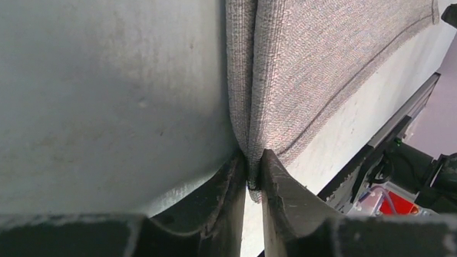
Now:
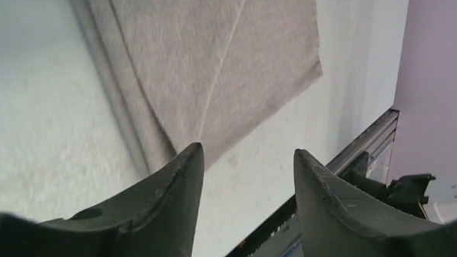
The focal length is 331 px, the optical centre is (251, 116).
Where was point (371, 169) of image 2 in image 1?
[406, 135]
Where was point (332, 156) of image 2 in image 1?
[386, 120]
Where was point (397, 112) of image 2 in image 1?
[438, 76]
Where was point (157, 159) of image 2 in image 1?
[269, 118]
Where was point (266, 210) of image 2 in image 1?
[325, 180]
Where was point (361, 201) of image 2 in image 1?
on the gripper
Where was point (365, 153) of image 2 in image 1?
[407, 117]
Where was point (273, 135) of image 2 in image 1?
[361, 90]
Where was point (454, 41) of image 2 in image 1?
out of view
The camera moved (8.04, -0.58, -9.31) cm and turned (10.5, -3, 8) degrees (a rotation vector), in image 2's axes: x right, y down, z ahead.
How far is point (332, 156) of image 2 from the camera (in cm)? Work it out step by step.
Same point in image 1: (386, 120)
Lens distortion: small
Corrected for the turn = (386, 120) rotated by (-10.5, 3, -8) degrees = (412, 161)
Disparity in x = 412 - 332 = 80 px
Pixels from centre = 412 - 251 = 161 px
Depth = (focal length * move right - pixels from centre * move ahead) / disparity = (331 * 8.04 - 161 * (-9.31)) / 80 = (2661.24 - (-1498.91)) / 80 = 4160.15 / 80 = 52.0 cm
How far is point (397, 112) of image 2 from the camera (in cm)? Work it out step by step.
Same point in image 1: (438, 76)
Lens distortion: small
Corrected for the turn = (438, 76) rotated by (-10.5, 3, -8) degrees = (456, 109)
Disparity in x = 456 - 397 = 59 px
Pixels from centre = 456 - 251 = 205 px
Depth = (focal length * move right - pixels from centre * move ahead) / disparity = (331 * 8.04 - 205 * (-9.31)) / 59 = (2661.24 - (-1908.55)) / 59 = 4569.79 / 59 = 77.5 cm
